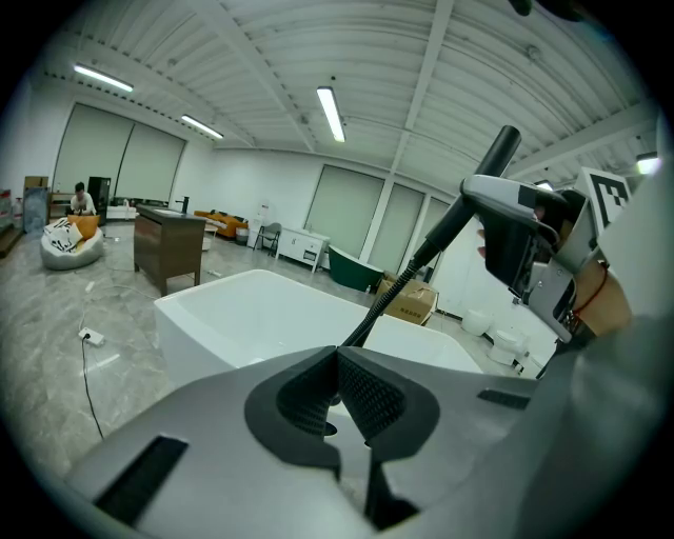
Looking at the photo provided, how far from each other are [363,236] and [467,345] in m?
3.184

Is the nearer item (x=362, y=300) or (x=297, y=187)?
(x=362, y=300)

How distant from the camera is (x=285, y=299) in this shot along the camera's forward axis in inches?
39.90

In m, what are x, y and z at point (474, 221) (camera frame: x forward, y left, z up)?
(3.151, -3.426, 1.195)

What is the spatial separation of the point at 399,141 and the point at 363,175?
132.5 cm

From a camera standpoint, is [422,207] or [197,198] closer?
[422,207]

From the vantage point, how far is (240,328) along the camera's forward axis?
81.1 cm

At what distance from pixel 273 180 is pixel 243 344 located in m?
4.355

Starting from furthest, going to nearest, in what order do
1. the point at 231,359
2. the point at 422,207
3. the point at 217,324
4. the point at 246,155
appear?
the point at 246,155 → the point at 422,207 → the point at 217,324 → the point at 231,359

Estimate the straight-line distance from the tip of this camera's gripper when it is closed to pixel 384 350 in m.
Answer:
1.020

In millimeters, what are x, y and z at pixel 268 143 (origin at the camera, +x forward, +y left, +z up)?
(3496, 1880, 3456)

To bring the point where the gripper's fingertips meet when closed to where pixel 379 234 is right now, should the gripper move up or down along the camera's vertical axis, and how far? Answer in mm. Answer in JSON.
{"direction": "up", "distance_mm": 904}

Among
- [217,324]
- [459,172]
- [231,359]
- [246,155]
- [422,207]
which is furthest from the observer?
[246,155]

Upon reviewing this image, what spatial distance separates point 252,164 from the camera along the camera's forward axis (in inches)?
152.01

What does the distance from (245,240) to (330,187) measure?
2.549 metres

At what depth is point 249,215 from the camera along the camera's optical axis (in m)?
4.122

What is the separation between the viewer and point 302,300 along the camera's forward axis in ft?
3.308

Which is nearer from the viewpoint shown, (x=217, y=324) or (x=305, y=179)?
(x=217, y=324)

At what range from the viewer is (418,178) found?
3.082 meters

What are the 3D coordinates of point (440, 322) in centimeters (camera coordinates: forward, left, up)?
(300.2, -225.2, -115.5)

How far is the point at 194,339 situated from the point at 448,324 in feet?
13.295

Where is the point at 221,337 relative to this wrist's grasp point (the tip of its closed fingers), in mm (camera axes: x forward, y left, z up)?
(304, 369, -160)

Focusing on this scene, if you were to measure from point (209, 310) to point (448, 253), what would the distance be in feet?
14.311

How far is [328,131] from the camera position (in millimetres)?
2642

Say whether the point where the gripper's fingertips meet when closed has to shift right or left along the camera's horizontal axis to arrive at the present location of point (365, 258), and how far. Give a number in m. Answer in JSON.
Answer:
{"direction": "right", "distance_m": 0.697}

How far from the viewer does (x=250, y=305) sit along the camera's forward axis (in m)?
0.890

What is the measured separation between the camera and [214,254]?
2595mm
